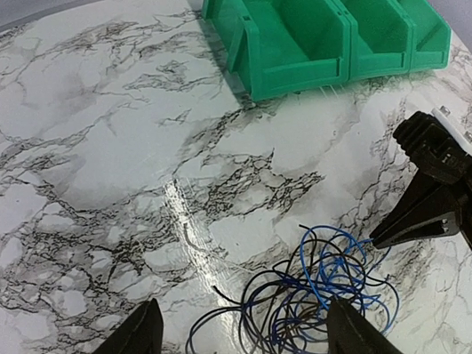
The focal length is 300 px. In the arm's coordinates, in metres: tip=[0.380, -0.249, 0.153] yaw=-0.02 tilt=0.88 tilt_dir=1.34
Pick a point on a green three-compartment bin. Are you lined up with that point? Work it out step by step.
Green three-compartment bin: at (302, 21)
Where the gripper would land if lowered straight down: (201, 301)
Error right in the image ≈ 0.104 m
Error up in the image ≈ 0.306 m
Image right, in the arm's axes = (cos(yaw), sin(yaw)) = (cos(-0.02), sin(-0.02)) = (1.000, -0.020)
Image up, in the arm's axes = (-sin(yaw), cos(yaw)) = (0.020, 1.000)
Move = error right × image right + error up × image up = 0.104 × (1.000, -0.020) + 0.306 × (0.020, 1.000) = (0.110, 0.304) m
Target = tip + move = (0.380, -0.249) + (0.110, 0.304) = (0.490, 0.055) m
Length of the move = √(0.110² + 0.304²) = 0.323 m
Lined up (within 0.02 m)? 0.323 ≥ 0.02, so no
